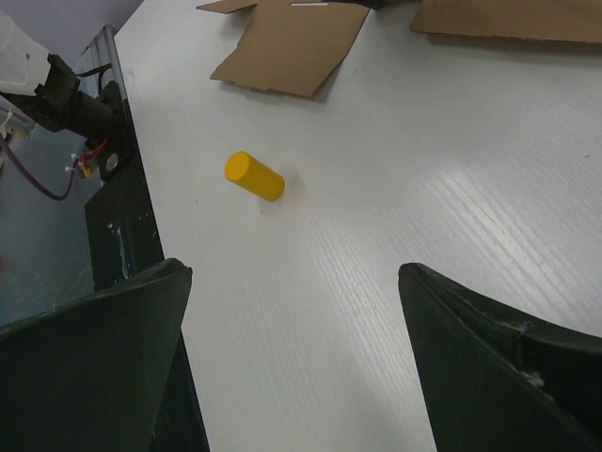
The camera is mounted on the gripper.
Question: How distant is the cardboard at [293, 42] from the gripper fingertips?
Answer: Approximately 35.5cm.

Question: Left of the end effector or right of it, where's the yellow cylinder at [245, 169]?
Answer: Pretty sure it's left.

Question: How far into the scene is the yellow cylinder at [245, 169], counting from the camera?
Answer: Close to 32.8cm.

